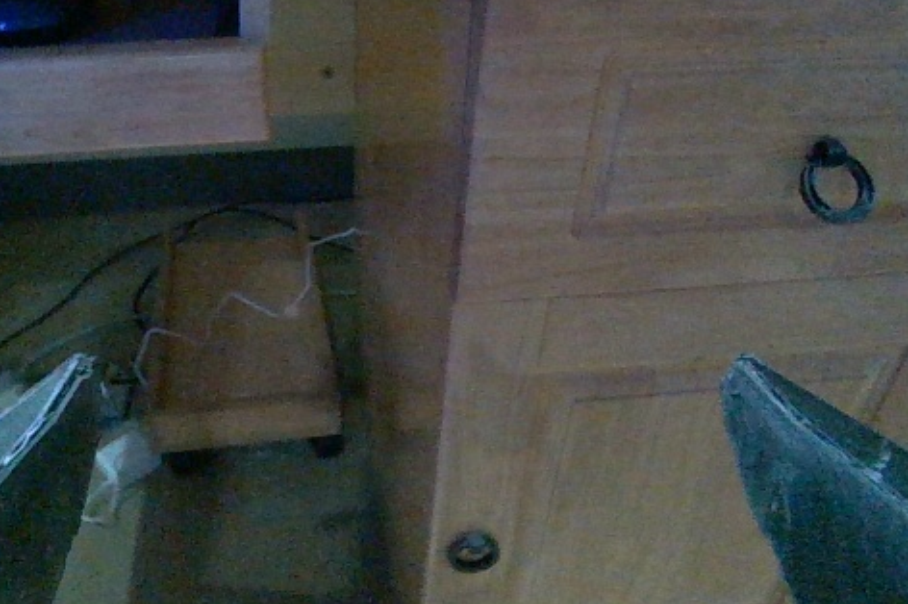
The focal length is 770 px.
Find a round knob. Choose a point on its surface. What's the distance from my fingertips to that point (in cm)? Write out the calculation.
Where the fingertips would meet: at (403, 387), depth ≈ 10.0 cm
Round knob: at (828, 152), depth ≈ 39.5 cm
Ahead = object depth - fingertip depth = 39.5 - 10.0 = 29.5 cm
Right of the fingertips ≈ 24.4 cm
Down from the fingertips ≈ -5.5 cm
Straight-line distance = √(ahead² + right² + down²) = √(29.5² + 24.4² + (-5.5)²) = 38.7 cm
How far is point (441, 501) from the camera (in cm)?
55.7
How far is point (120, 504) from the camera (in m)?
1.075
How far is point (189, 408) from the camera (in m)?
1.151
